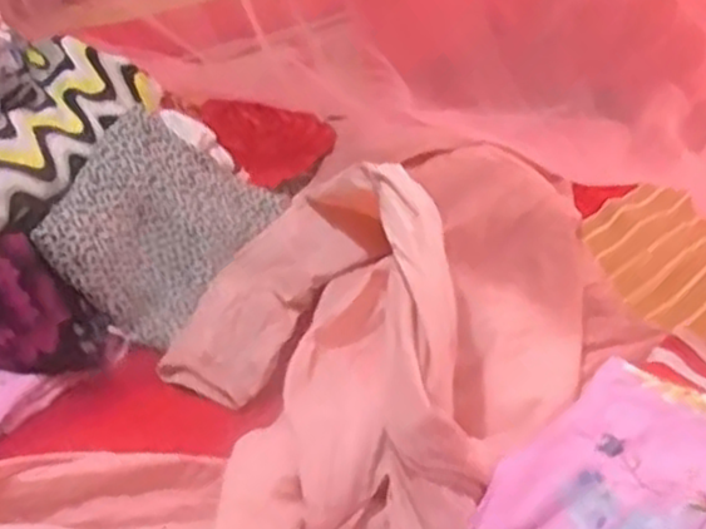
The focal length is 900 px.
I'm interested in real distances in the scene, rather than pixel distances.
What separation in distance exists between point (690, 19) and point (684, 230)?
247 millimetres

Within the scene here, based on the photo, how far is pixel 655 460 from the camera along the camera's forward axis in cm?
54.2

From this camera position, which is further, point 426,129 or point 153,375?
point 426,129

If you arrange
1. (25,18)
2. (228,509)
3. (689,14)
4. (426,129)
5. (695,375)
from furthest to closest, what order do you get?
(25,18), (689,14), (426,129), (695,375), (228,509)

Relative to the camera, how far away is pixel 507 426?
605mm

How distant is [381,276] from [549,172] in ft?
0.950

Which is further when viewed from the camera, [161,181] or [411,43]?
[411,43]

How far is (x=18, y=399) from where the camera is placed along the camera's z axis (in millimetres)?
653

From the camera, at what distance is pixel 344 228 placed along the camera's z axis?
2.323 feet

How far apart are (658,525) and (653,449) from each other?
0.188 ft

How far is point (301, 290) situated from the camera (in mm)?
715

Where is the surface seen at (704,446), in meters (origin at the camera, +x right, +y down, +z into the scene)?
(0.215, 0.112, 0.543)

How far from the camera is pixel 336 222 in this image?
28.19 inches

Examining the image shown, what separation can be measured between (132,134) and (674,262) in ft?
1.617

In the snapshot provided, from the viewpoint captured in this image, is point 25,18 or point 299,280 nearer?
point 299,280

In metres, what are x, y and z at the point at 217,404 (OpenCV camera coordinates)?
(-0.100, 0.103, 0.662)

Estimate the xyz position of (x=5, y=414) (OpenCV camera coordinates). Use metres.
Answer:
(-0.247, 0.107, 0.644)

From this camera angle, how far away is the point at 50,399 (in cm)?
66.2

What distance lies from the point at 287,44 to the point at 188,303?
55.9 cm

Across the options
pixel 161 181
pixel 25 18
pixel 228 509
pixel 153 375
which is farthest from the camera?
pixel 25 18

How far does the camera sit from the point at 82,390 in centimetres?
67.2

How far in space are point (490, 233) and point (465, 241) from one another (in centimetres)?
2.2

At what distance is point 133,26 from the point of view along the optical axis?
122.2 cm
